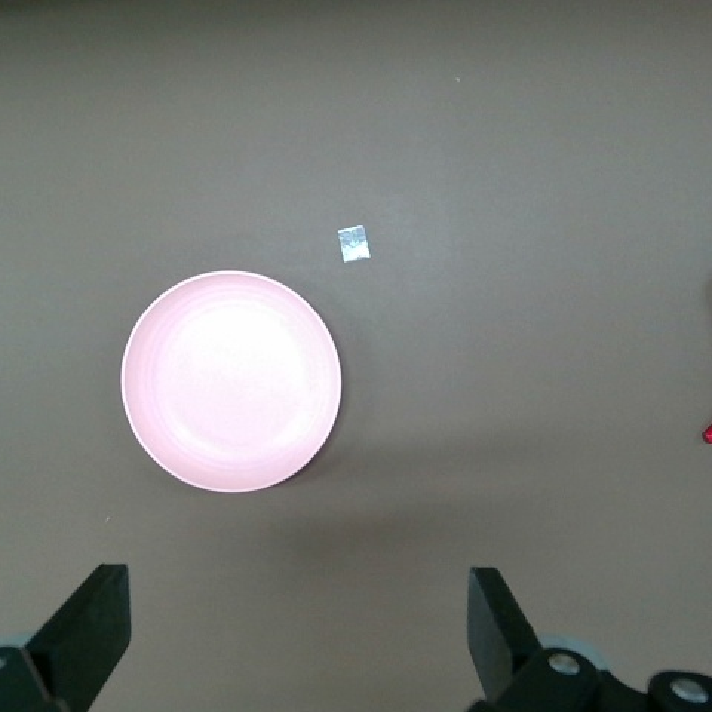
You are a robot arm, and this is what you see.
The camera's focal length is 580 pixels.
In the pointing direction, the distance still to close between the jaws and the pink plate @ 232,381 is 36.5 cm.
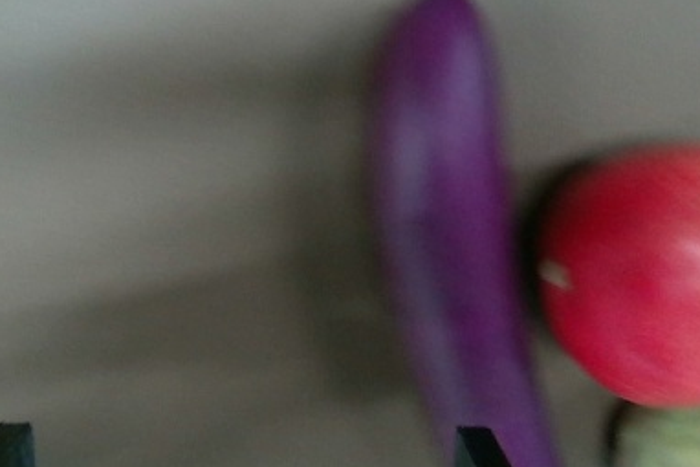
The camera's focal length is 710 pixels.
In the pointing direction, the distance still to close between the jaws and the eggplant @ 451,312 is 5.0 cm.
